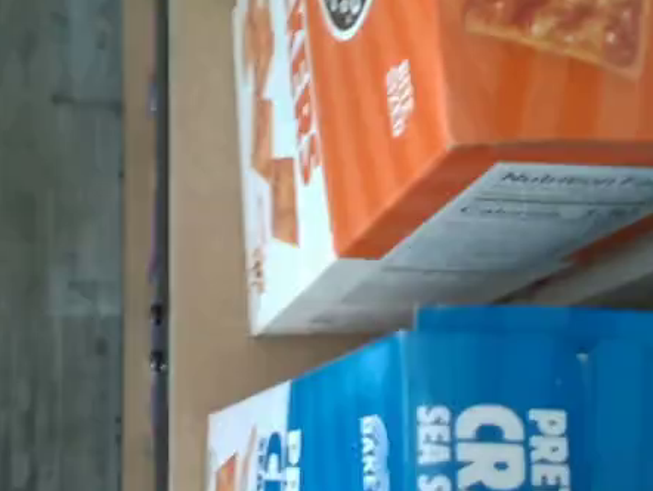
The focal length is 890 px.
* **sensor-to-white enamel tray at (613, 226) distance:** No white enamel tray in view.
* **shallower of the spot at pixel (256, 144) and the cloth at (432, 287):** Cloth not visible.
